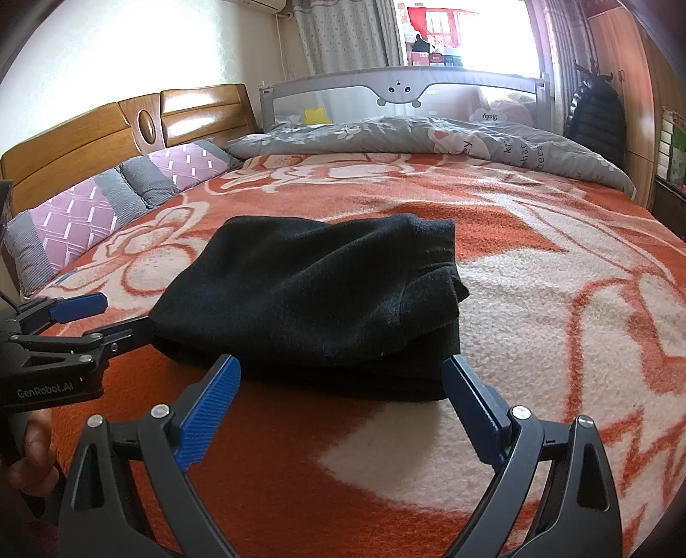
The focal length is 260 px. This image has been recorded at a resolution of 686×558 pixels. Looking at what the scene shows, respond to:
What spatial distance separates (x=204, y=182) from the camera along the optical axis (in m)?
0.943

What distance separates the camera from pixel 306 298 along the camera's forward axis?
160mm

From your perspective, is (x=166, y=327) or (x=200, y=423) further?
(x=166, y=327)

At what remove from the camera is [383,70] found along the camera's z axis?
117.2cm

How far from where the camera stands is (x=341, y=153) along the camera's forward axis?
89.4cm

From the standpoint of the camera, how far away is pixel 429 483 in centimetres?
10.1

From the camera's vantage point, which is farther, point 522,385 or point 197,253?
point 197,253

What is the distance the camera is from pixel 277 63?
69.02 inches

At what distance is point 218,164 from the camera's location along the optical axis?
105.3 centimetres

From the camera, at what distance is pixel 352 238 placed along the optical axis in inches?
7.55

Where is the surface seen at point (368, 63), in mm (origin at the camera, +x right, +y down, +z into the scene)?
(220, -1876, 1681)

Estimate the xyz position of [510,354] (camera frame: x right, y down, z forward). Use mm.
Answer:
(118, 49, 156)

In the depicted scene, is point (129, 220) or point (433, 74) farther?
point (433, 74)

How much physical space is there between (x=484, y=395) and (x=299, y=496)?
0.337ft

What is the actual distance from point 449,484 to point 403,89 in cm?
167.7

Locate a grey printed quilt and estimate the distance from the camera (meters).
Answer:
[433, 137], 0.762 meters

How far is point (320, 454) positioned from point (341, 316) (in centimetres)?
8.1

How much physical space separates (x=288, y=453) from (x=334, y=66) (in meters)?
2.620
